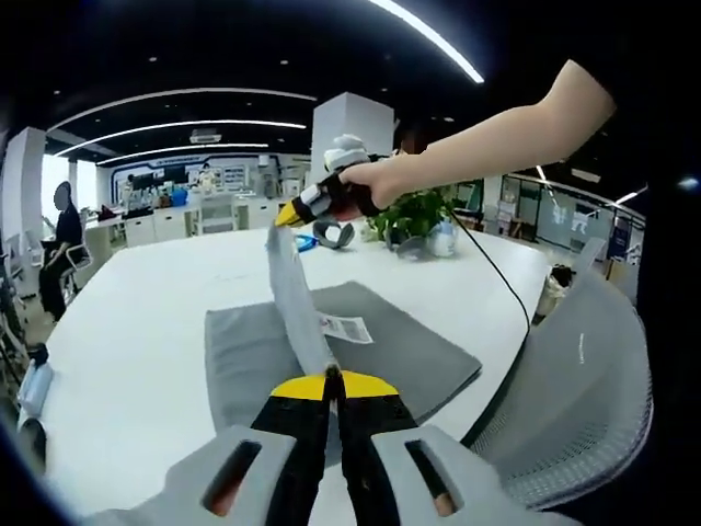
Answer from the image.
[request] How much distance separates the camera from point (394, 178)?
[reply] About 0.285 m
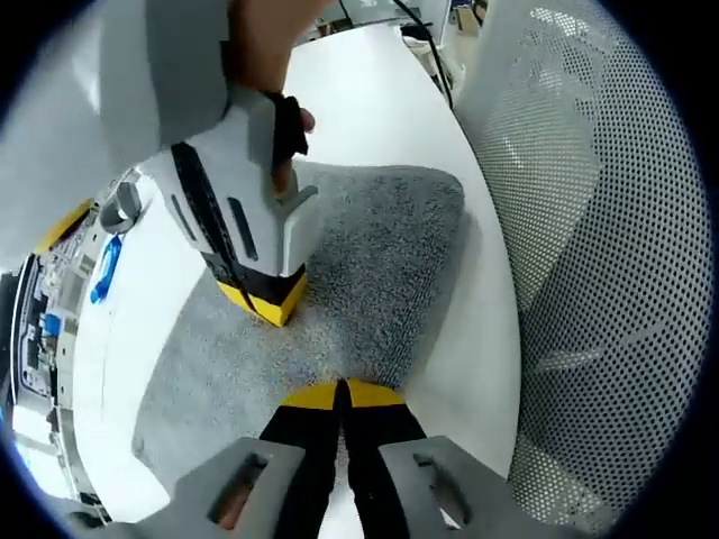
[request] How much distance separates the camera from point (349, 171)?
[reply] About 0.179 m
